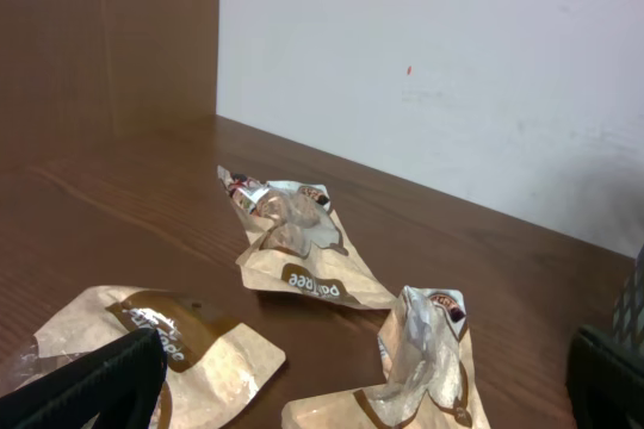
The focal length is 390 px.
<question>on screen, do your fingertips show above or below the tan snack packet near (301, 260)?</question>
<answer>below</answer>
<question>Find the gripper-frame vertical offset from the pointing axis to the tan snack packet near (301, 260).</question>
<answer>12.1cm down</answer>
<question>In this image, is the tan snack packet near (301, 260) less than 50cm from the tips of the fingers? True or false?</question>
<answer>true</answer>
